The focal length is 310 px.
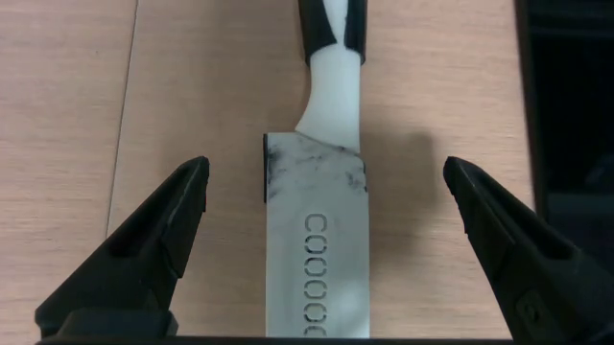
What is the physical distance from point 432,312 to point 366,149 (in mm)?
90

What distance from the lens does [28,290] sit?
0.151 m

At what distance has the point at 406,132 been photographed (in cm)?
16.1

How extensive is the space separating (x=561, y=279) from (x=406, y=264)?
0.301ft

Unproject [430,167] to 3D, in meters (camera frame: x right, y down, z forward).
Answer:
(0.064, -0.002, 0.161)

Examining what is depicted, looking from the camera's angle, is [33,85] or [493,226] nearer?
[493,226]

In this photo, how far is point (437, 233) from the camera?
0.527 feet

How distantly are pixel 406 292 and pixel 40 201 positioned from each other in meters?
0.191

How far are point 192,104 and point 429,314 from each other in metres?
0.163

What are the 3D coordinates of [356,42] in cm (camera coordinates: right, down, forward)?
(2.4, -6.0, 14.6)

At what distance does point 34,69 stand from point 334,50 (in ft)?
0.523

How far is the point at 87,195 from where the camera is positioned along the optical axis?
15.9cm

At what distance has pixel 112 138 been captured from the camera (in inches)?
6.52

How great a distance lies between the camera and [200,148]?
163 millimetres

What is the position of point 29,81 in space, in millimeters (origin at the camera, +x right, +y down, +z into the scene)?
(-148, -47, 166)

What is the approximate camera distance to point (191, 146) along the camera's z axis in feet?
0.538

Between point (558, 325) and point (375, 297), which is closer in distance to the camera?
point (558, 325)

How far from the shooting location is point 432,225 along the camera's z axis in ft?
0.528

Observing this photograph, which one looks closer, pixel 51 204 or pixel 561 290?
pixel 561 290

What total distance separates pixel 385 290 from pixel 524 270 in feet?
0.281

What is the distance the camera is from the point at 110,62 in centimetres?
16.4
